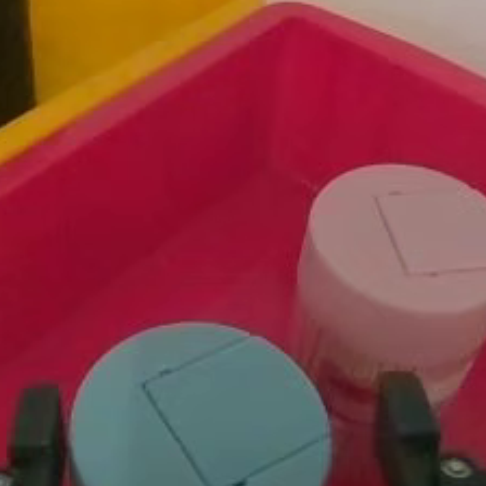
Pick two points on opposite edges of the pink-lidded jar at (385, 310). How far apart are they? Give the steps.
Real size ≈ 7.1 cm
Edge pixels: (336, 433), (440, 174)
Size in pixels = √((440 - 336)² + (433 - 174)²) = 279 px
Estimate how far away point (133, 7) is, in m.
0.340
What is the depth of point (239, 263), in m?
0.294
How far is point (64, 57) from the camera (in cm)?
37.1
